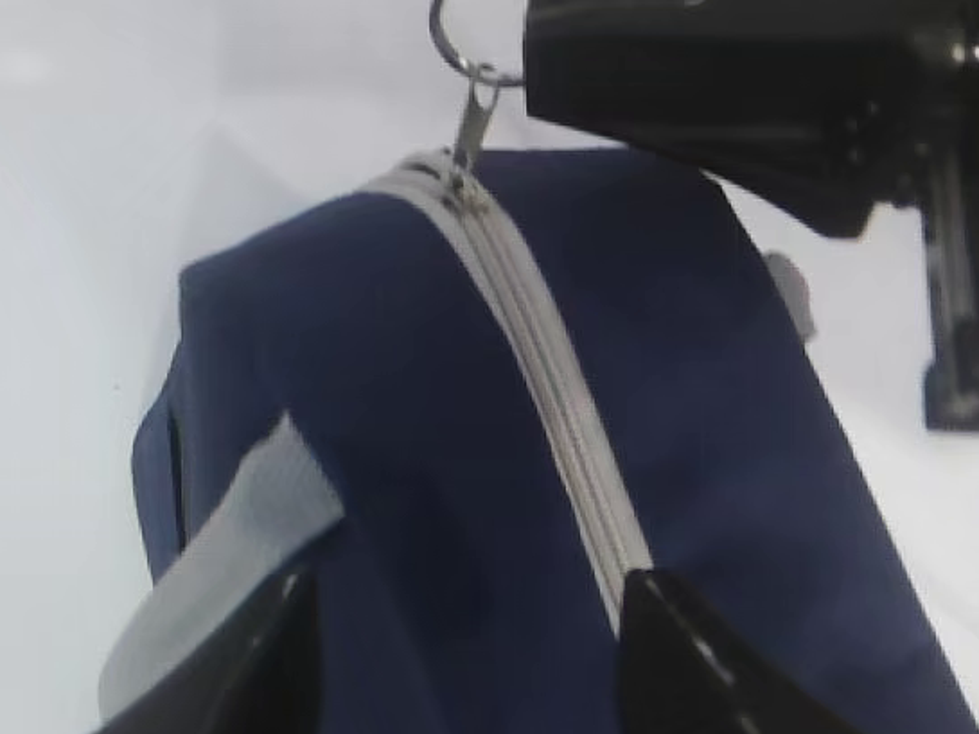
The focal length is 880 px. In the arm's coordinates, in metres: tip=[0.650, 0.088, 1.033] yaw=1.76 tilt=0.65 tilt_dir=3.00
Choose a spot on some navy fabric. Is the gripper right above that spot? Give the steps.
Navy fabric: pixel (419, 447)
Going straight down, the gripper lands at: (448, 657)
Offset right in the picture ≈ -0.005 m
Offset up in the picture ≈ 0.033 m
Picture right, in the arm's axes = (cos(yaw), sin(yaw)) = (cos(1.76), sin(1.76)) = (-0.188, 0.982)
Picture up, in the arm's axes = (-sin(yaw), cos(yaw)) = (-0.982, -0.188)
Move = offset right · picture right + offset up · picture up = -0.005 · (-0.188, 0.982) + 0.033 · (-0.982, -0.188) = (-0.031, -0.011) m
Target = tip + move = (0.650, 0.088) + (-0.031, -0.011) = (0.619, 0.077) m
Length of the move = √((-0.031)² + (-0.011)²) = 0.033 m
Lined up (within 0.02 m)? 0.033 ≥ 0.02, so no
